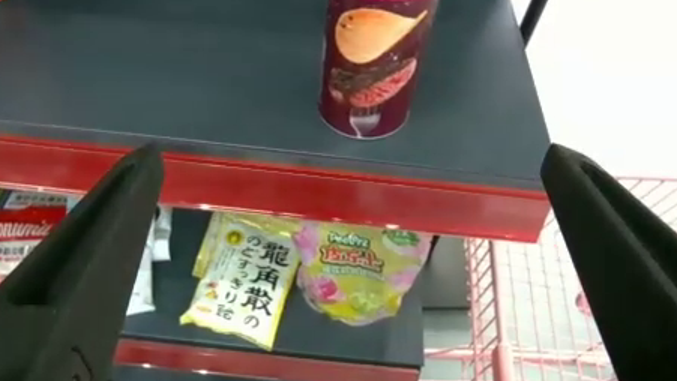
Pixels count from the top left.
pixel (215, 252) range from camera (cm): 71.7
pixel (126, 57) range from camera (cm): 38.2
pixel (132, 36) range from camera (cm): 39.9
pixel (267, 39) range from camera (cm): 40.9
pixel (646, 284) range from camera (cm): 8.6
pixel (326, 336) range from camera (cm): 69.1
